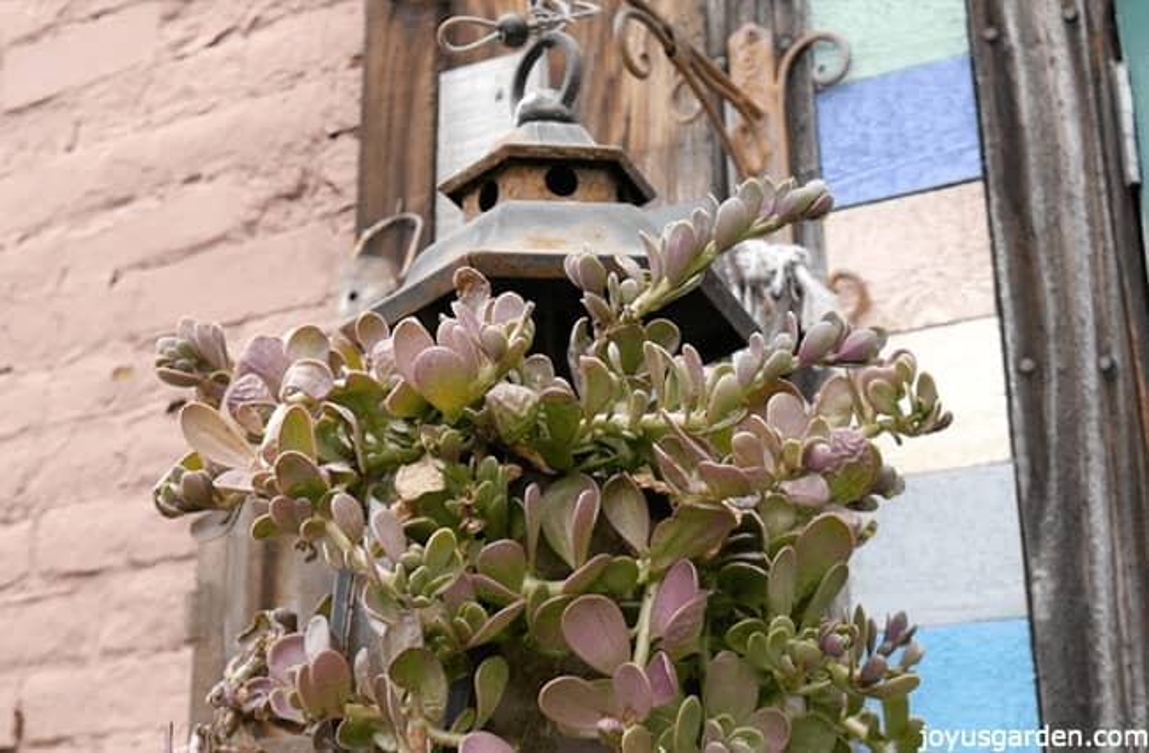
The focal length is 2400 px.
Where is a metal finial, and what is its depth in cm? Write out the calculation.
Pixel: (548, 96)
Edges: (529, 121), (568, 34)
Size in the image = √((568 − 529)² + (121 − 34)²) = 95 px
True size ≈ 5.3 cm
Depth = focal length × true size ÷ size in the image = 2400 × 5.3 ÷ 95 = 133.9 cm
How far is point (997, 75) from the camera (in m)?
1.830
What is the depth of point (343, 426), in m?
1.200
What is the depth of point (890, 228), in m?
1.828
